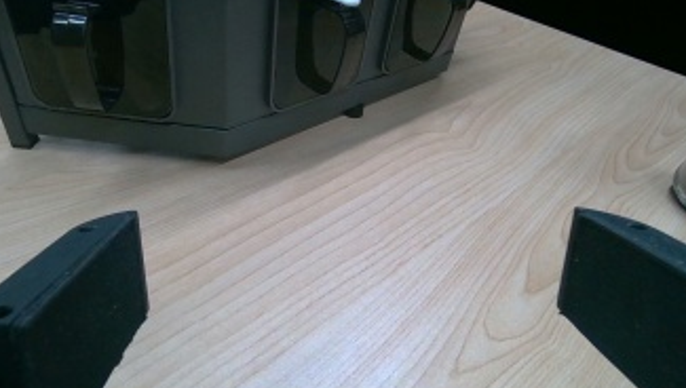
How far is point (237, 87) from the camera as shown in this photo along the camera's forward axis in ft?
0.996

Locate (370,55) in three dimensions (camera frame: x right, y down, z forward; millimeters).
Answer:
(22, -116, 391)

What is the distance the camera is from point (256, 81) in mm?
313

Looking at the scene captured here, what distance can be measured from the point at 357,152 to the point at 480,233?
0.381 feet

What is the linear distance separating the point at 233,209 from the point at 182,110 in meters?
0.076

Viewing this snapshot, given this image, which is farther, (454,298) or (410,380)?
(454,298)

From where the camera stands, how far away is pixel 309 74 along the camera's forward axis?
13.25 inches

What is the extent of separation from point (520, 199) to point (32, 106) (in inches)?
14.13

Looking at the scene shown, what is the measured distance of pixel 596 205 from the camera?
0.371m

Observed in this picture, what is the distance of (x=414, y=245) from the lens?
305 millimetres

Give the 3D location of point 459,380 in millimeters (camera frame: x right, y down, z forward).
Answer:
(58, 94, 234)

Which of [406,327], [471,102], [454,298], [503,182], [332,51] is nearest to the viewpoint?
[406,327]

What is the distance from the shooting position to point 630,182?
404 millimetres

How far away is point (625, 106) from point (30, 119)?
57.1 cm

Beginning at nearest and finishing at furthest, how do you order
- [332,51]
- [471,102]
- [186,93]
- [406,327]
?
[406,327], [186,93], [332,51], [471,102]

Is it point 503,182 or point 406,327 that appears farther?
point 503,182

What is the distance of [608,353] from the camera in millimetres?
94

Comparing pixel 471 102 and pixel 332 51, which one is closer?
pixel 332 51

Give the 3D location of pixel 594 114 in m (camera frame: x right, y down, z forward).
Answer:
(0.260, -0.082, 0.498)

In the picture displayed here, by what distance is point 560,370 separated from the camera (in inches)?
9.82

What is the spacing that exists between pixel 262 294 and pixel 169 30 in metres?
0.166

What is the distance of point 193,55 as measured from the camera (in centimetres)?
28.1

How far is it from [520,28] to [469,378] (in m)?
0.596
